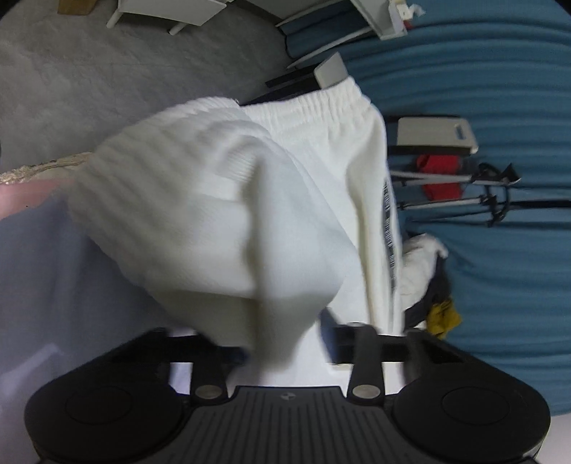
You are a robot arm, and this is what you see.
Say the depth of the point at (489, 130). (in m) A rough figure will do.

1.11 m

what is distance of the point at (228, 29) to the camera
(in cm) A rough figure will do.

110 cm

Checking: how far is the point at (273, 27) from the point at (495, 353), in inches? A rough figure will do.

109 in

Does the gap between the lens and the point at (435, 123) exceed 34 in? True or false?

true

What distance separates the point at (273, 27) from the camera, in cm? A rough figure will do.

142 cm

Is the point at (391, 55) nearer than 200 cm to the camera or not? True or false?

true

